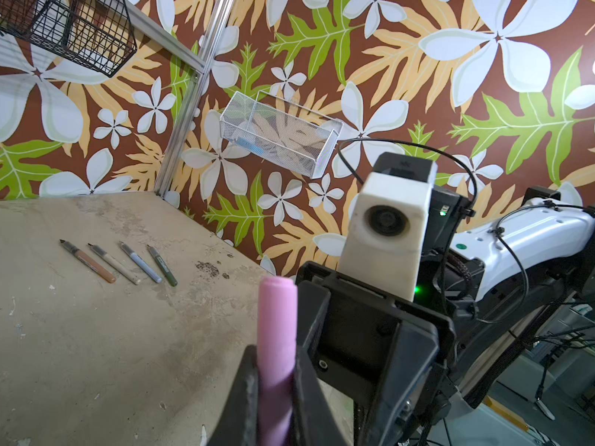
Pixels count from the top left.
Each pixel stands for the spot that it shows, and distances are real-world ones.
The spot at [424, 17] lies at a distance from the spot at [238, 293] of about 71.3 cm.
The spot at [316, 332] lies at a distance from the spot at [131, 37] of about 66.9 cm.
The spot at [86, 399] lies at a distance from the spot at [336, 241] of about 58.7 cm.
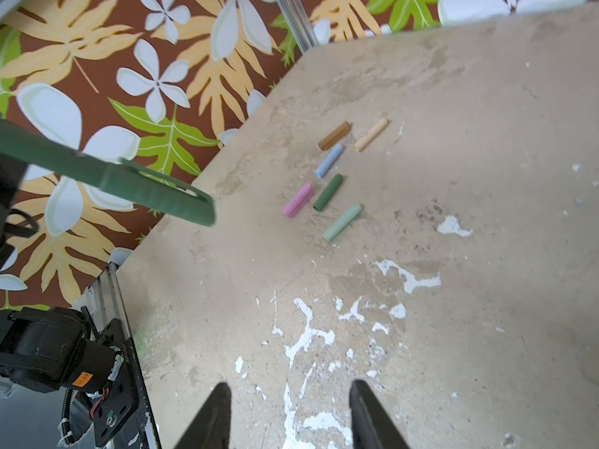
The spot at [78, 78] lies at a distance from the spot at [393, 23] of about 62.4 cm.
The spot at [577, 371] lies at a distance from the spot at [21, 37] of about 81.3 cm.
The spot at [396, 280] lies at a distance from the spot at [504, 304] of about 8.9 cm.
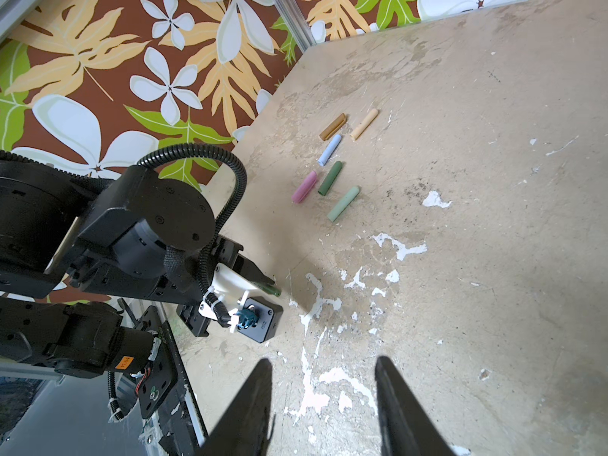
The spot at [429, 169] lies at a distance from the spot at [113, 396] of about 62.1 cm.
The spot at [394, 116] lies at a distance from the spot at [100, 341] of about 54.0 cm.
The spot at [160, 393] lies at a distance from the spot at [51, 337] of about 15.8 cm.
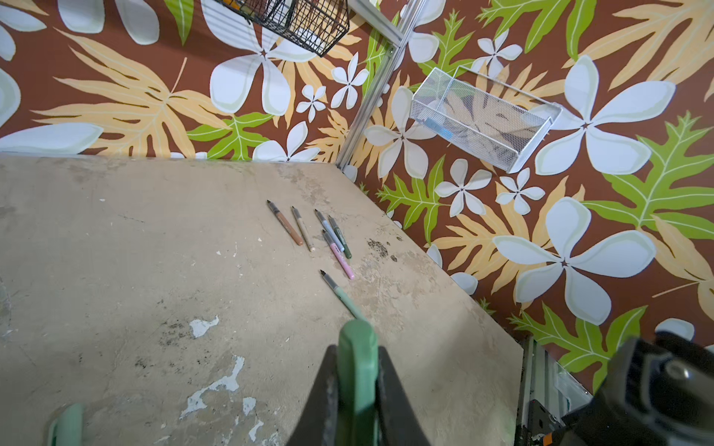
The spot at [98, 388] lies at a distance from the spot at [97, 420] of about 2.4 cm.
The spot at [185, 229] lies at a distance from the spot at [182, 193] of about 8.2 cm.
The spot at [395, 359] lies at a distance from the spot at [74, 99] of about 59.9 cm.
